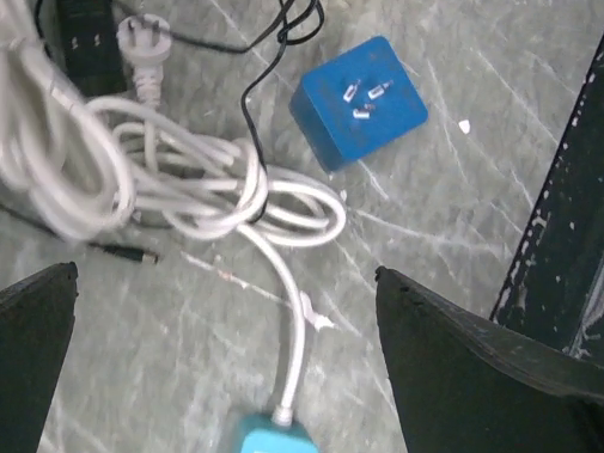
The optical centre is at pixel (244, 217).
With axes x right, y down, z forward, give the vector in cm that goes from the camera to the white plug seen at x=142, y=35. (-6.1, -10.9, 30.9)
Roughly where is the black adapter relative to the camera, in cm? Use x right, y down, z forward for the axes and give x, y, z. (-9.1, -9.5, 30.9)
